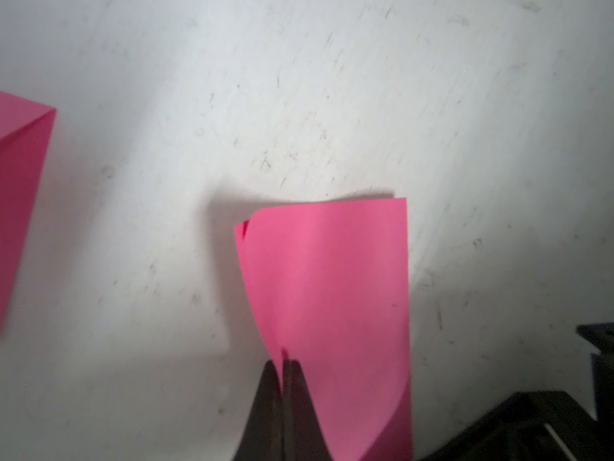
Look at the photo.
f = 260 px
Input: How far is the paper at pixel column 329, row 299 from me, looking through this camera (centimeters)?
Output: It's 9.1 centimeters away.
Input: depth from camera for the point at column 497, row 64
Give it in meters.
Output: Its depth is about 0.100 meters.
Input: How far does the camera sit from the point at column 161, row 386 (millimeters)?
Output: It's roughly 83 millimeters from the lens.
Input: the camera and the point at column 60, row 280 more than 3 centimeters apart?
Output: yes
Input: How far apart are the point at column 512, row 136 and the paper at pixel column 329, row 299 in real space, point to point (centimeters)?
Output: It comes to 9.0 centimeters.
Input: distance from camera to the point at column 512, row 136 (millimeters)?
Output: Estimated at 104 millimeters.
